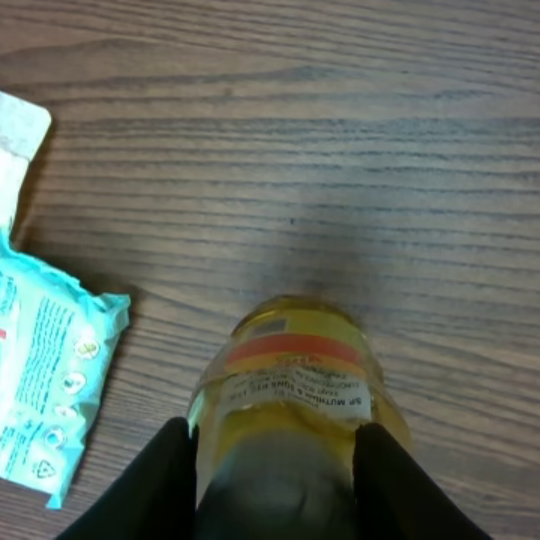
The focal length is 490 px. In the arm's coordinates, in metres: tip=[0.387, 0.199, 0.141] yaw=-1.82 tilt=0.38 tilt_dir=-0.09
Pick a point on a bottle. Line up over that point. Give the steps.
Bottle: at (263, 432)
Spot straight below the gripper: (290, 446)
Error right in the picture ≈ -0.005 m
Error up in the picture ≈ 0.003 m
Picture right, in the arm's axes = (cos(yaw), sin(yaw)) = (cos(-1.82), sin(-1.82)) = (-0.247, -0.969)
Picture up, in the arm's axes = (-sin(yaw), cos(yaw)) = (0.969, -0.247)
Move = error right · picture right + error up · picture up = -0.005 · (-0.247, -0.969) + 0.003 · (0.969, -0.247) = (0.004, 0.004) m
New position = tip + move = (0.387, 0.199) + (0.004, 0.004) = (0.391, 0.203) m
Distance to move = √(0.004² + 0.004²) = 0.006 m
Lined up before moving (within 0.02 m)? 0.006 < 0.02, so yes
